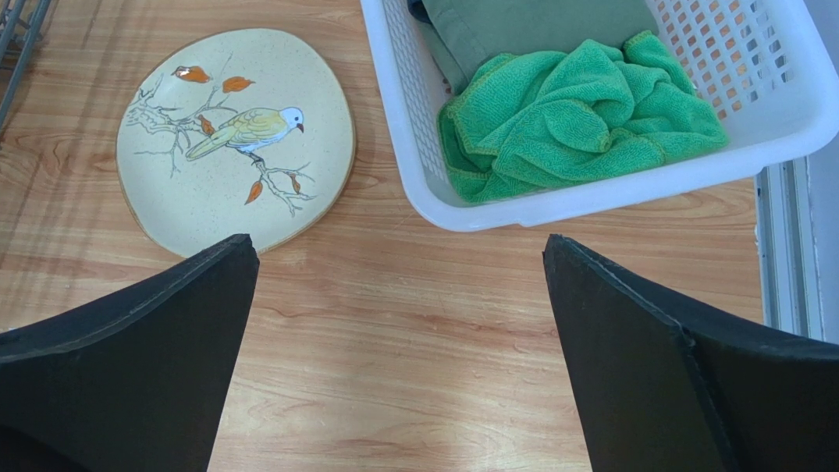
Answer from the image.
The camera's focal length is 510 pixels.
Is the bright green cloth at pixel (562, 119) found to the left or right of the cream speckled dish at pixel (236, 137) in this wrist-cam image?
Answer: right
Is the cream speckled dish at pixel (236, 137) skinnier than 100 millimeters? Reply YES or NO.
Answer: NO
